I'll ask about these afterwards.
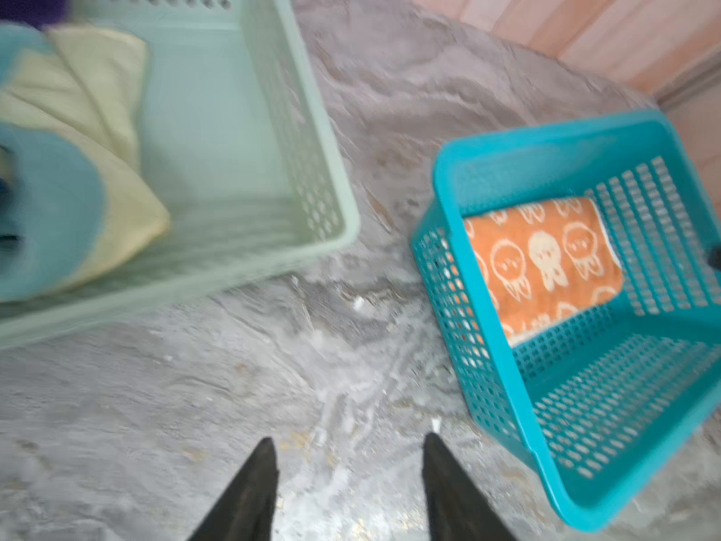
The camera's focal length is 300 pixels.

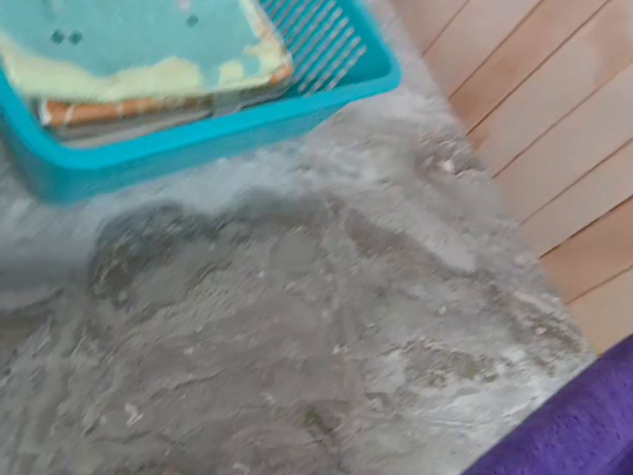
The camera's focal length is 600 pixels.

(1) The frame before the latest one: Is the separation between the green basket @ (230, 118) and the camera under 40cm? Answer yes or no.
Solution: yes
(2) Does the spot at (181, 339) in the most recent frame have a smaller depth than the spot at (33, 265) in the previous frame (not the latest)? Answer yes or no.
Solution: no
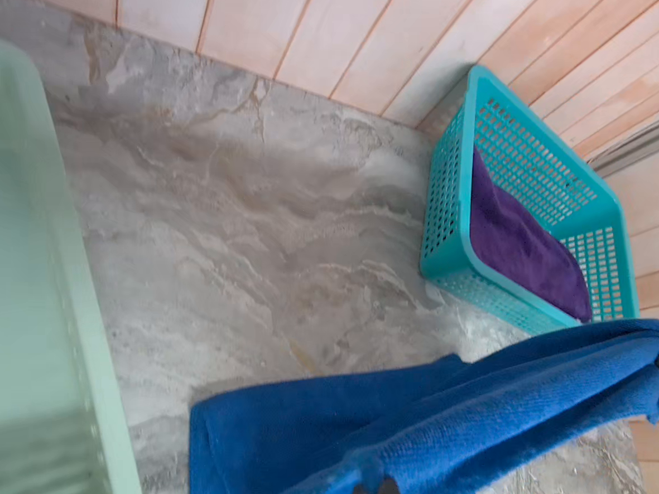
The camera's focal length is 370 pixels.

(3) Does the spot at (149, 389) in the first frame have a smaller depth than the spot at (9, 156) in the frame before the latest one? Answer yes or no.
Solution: yes
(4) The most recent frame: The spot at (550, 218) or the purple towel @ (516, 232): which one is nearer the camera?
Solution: the purple towel @ (516, 232)
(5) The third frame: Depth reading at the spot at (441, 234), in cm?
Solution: 40.0cm
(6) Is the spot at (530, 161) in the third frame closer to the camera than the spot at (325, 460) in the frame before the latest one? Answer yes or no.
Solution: no
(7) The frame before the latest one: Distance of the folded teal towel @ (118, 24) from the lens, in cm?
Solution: 49.9cm
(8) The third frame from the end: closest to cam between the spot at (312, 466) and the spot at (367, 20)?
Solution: the spot at (312, 466)
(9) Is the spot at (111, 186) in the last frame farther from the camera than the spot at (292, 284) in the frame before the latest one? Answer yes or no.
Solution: no
